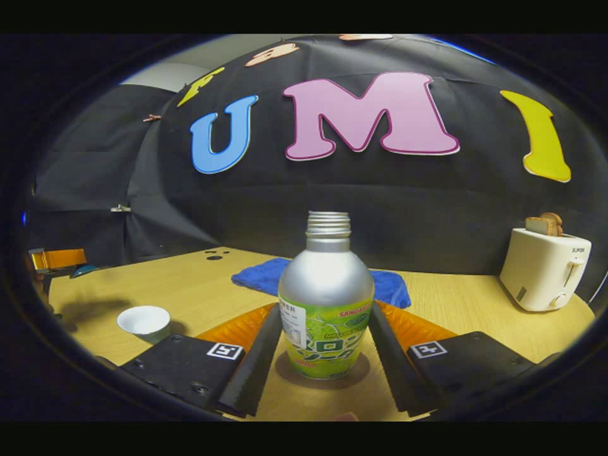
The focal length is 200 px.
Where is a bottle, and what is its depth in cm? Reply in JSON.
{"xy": [325, 282], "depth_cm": 10.9}
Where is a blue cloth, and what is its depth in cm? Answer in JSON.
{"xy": [257, 277], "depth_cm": 40.0}
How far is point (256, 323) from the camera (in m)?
0.112
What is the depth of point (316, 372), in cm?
14.1
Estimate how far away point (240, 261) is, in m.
0.538
